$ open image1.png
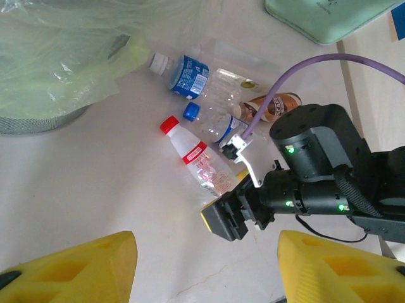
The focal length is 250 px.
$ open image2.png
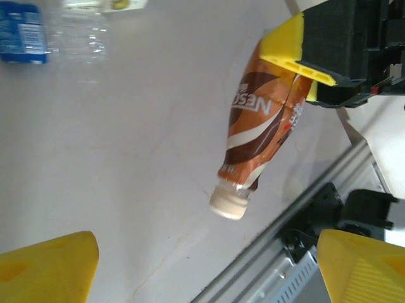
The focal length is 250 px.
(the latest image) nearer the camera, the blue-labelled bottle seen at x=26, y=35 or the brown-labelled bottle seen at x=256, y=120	The brown-labelled bottle.
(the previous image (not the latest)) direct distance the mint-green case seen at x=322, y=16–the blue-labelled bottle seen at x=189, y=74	45 cm.
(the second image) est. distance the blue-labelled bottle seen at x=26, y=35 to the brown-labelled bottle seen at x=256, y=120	26 cm.
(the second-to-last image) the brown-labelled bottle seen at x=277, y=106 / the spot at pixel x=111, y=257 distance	46 cm.
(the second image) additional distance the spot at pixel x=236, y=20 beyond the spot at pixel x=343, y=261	42 cm.
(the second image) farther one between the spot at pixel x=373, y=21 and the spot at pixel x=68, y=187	The spot at pixel x=68, y=187.
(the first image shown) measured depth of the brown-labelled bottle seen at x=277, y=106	49 cm.
